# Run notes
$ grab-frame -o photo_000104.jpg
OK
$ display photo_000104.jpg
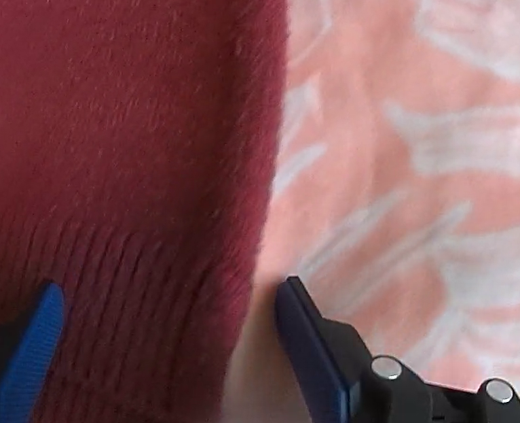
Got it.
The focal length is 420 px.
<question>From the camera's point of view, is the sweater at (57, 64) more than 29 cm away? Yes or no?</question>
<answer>No</answer>
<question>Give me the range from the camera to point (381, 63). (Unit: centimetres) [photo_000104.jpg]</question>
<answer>14.0</answer>
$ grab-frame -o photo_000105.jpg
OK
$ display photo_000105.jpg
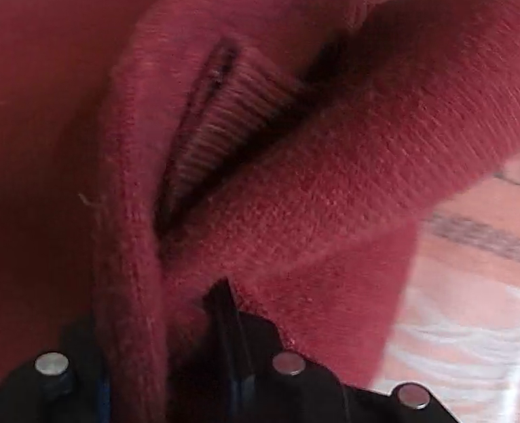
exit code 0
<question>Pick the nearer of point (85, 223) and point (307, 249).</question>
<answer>point (307, 249)</answer>
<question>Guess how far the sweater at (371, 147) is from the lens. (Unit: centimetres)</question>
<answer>10.6</answer>
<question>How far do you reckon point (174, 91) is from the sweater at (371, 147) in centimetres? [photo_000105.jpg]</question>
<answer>5.5</answer>
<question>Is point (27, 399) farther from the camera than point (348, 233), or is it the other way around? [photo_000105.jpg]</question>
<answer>point (348, 233)</answer>
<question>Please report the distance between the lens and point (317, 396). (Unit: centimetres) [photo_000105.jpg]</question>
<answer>7.4</answer>
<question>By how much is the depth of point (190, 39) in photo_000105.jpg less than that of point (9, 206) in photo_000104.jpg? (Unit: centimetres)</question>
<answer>4.5</answer>
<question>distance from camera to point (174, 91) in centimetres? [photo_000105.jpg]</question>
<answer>10.9</answer>
